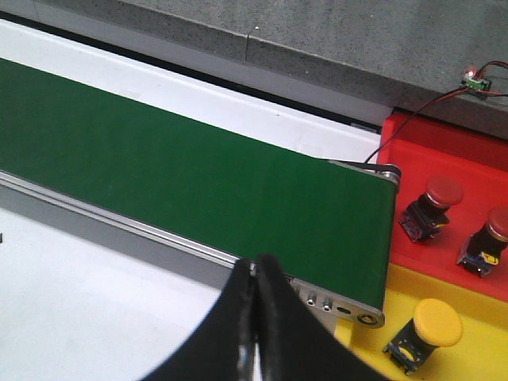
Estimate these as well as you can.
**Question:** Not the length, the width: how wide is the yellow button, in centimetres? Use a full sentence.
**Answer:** The physical width of the yellow button comes out to 3.7 centimetres.

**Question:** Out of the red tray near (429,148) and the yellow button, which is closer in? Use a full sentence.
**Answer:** Measured from the camera, the closer of the red tray near (429,148) and the yellow button is the yellow button.

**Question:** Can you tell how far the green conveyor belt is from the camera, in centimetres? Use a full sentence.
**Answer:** Looking through the camera, the green conveyor belt is about 38.2 centimetres away.

